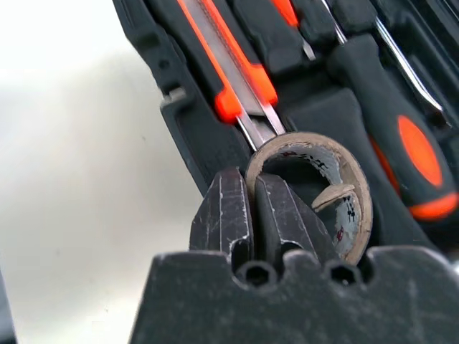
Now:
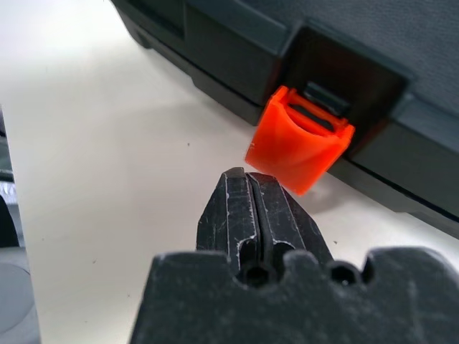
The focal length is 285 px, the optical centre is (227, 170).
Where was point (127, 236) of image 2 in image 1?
[87, 222]
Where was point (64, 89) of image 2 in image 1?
[21, 82]
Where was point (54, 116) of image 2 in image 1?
[12, 109]
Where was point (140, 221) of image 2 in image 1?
[99, 207]
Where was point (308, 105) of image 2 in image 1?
moved
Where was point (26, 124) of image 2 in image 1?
out of view
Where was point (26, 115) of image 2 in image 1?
out of view
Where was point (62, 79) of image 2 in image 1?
[18, 72]
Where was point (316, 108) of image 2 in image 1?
moved
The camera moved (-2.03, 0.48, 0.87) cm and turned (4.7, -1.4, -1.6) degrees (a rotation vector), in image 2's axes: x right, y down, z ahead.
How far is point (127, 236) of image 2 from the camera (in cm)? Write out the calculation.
Same point in image 1: (87, 222)
Lens distortion: small
Corrected for the turn = (87, 222) rotated by (-4.7, 1.4, 1.6) degrees = (91, 242)
Disparity in x = 91 - 127 = -36 px
Pixels from centre = 91 - 227 = -136 px
Depth = (focal length * move right - pixels from centre * move ahead) / disparity = (285 * (-2.03) - (-136) * 0.87) / (-36) = (-578.55 - (-118.32)) / (-36) = -460.23 / (-36) = 12.8 cm
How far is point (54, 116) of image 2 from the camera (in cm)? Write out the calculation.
Same point in image 1: (12, 109)
Lens distortion: small
Corrected for the turn = (12, 109) rotated by (-4.7, 1.4, 1.6) degrees = (27, 128)
Disparity in x = 27 - 54 = -27 px
Pixels from centre = 27 - 227 = -200 px
Depth = (focal length * move right - pixels from centre * move ahead) / disparity = (285 * (-2.03) - (-200) * 0.87) / (-27) = (-578.55 - (-174)) / (-27) = -404.55 / (-27) = 15.0 cm
